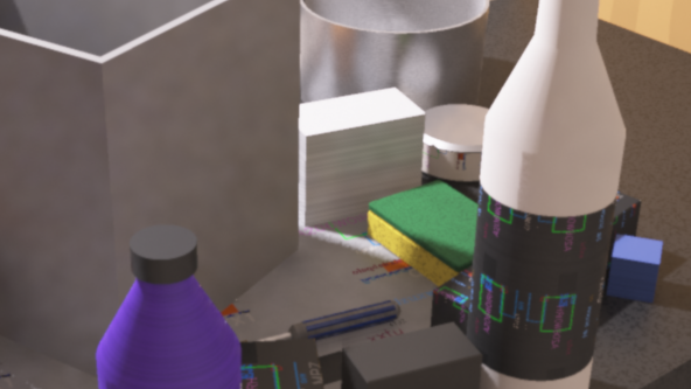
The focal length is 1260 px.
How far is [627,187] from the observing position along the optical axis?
40.49 inches

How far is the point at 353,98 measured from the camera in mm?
980

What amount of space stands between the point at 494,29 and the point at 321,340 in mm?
585

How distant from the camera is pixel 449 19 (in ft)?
3.94

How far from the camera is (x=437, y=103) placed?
3.605 ft

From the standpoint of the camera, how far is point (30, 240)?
2.518 feet

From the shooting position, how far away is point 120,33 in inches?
36.48

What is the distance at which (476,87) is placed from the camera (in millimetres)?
1137

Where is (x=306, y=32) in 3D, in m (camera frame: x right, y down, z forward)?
(-0.034, -0.143, 1.108)

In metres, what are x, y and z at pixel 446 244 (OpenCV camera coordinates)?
(0.071, 0.035, 0.888)

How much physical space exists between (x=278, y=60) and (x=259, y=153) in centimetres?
6.4

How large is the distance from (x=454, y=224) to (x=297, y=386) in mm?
219

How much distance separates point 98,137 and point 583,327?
11.62 inches

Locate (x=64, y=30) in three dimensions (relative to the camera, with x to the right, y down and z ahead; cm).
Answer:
(-21.5, -12.5, 95.6)

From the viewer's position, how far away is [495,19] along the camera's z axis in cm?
135.0

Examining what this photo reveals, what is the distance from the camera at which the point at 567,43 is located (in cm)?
65.7
